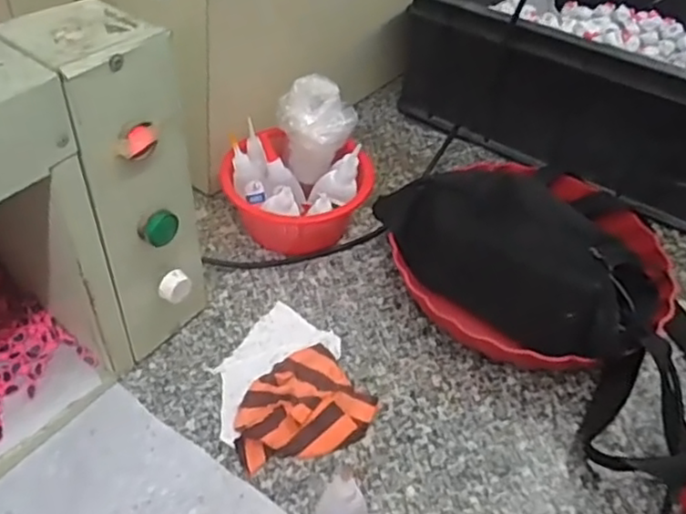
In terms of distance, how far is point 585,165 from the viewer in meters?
0.767

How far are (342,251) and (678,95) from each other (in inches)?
14.18

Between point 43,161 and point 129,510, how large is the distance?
0.859ft

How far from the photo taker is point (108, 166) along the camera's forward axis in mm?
415

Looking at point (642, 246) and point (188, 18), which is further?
point (642, 246)

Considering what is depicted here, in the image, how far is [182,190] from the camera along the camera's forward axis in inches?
19.39

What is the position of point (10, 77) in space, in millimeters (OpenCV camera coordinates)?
(-188, -102, 345)

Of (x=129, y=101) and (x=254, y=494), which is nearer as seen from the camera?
(x=129, y=101)

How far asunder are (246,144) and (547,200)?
11.76 inches

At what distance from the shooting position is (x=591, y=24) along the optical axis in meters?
0.914

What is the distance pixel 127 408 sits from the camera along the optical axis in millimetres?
533

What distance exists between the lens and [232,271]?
645 mm

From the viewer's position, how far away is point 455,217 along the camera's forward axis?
2.066 ft

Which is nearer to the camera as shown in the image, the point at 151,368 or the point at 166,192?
the point at 166,192

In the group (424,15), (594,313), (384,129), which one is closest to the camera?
(594,313)

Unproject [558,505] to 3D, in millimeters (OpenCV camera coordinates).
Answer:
(155, 177, 512)

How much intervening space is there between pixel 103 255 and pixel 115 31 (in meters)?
0.159

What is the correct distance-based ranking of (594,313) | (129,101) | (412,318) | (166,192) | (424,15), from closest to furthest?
(129,101), (166,192), (594,313), (412,318), (424,15)

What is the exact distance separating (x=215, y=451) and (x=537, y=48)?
518 mm

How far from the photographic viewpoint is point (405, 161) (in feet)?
2.580

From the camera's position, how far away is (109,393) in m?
0.539

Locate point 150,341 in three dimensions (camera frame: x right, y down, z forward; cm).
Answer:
(-17.0, 7.2, 56.9)

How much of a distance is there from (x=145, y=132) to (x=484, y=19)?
1.431 feet
